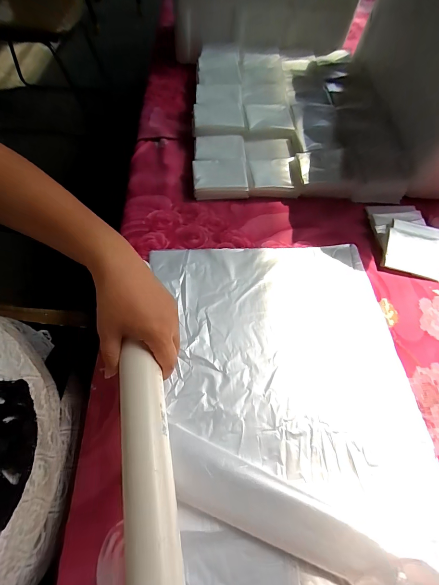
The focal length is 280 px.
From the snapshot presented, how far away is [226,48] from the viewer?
56.8cm

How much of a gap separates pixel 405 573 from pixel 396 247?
1.187 feet

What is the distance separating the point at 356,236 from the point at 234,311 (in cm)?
23.0

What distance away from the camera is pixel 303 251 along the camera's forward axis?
16.61 inches

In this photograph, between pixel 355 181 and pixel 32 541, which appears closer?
pixel 32 541

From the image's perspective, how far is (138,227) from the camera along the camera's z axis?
0.428 metres

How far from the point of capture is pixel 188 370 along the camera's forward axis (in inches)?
12.84

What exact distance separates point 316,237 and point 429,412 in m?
0.262

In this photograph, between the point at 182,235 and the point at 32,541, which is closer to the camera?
the point at 32,541

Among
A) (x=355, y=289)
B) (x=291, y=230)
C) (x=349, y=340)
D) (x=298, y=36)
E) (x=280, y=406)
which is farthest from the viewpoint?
(x=298, y=36)

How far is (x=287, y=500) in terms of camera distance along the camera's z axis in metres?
0.254

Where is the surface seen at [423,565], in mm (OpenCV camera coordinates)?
(165, 220, 230)

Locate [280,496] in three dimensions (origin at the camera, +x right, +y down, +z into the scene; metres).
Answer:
(0.055, 0.185, 0.256)

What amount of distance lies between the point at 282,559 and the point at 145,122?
0.667 m

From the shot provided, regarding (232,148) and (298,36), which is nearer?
(232,148)

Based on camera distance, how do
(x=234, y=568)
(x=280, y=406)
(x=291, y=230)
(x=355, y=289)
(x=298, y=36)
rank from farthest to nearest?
(x=298, y=36), (x=291, y=230), (x=355, y=289), (x=280, y=406), (x=234, y=568)

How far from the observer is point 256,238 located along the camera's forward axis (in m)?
0.427

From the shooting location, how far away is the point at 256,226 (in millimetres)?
438

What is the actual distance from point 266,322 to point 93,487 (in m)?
0.252

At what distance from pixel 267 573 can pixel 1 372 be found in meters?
0.280

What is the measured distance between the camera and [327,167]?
1.485 feet

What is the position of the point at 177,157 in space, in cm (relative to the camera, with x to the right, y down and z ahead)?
(-7.4, -23.7, 49.6)

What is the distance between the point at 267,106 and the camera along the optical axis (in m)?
0.498
